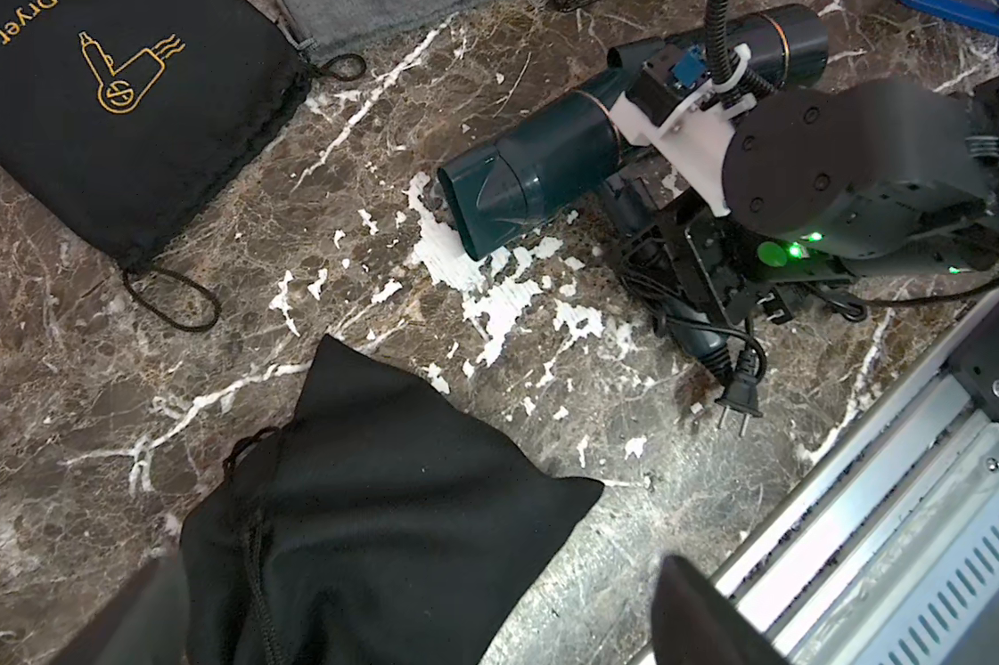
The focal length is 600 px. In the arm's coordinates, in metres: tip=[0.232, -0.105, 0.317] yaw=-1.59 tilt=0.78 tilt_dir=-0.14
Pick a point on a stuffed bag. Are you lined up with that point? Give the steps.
Stuffed bag: at (375, 498)
Spot straight below the gripper: (360, 488)
Gap right in the image: about 0.008 m
Gap up in the image: about -0.006 m
Image right, in the arm's axes = (cos(yaw), sin(yaw)) = (cos(-1.59), sin(-1.59)) = (-0.019, -1.000)
Image up, in the arm's axes = (-sin(yaw), cos(yaw)) = (1.000, -0.019)
Move = gap right * image right + gap up * image up = 0.008 * (-0.019, -1.000) + (-0.006) * (1.000, -0.019) = (-0.006, -0.008) m
Goal = tip + move = (0.232, -0.105) + (-0.006, -0.008) = (0.226, -0.113) m
Length of the move = sqrt((-0.006)^2 + (-0.008)^2) = 0.010 m
Lined up (within 0.02 m)? 0.010 < 0.02, so yes
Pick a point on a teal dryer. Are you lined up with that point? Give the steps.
Teal dryer: at (541, 165)
Spot straight below the gripper: (360, 488)
Gap right in the image: about 0.114 m
Gap up in the image: about 0.184 m
Image right, in the arm's axes = (cos(yaw), sin(yaw)) = (cos(-1.59), sin(-1.59)) = (-0.019, -1.000)
Image up, in the arm's axes = (-sin(yaw), cos(yaw)) = (1.000, -0.019)
Move = gap right * image right + gap up * image up = 0.114 * (-0.019, -1.000) + 0.184 * (1.000, -0.019) = (0.182, -0.117) m
Goal = tip + move = (0.232, -0.105) + (0.182, -0.117) = (0.414, -0.222) m
Length of the move = sqrt(0.182^2 + (-0.117)^2) = 0.216 m
Lined up (within 0.02 m)? 0.216 >= 0.02, so no
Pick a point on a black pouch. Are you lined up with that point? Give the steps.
Black pouch: at (98, 84)
Spot straight below the gripper: (360, 488)
Gap right in the image: about -0.192 m
Gap up in the image: about 0.254 m
Image right, in the arm's axes = (cos(yaw), sin(yaw)) = (cos(-1.59), sin(-1.59)) = (-0.019, -1.000)
Image up, in the arm's axes = (-sin(yaw), cos(yaw)) = (1.000, -0.019)
Move = gap right * image right + gap up * image up = -0.192 * (-0.019, -1.000) + 0.254 * (1.000, -0.019) = (0.258, 0.187) m
Goal = tip + move = (0.232, -0.105) + (0.258, 0.187) = (0.490, 0.082) m
Length of the move = sqrt(0.258^2 + 0.187^2) = 0.319 m
Lined up (within 0.02 m)? 0.319 >= 0.02, so no
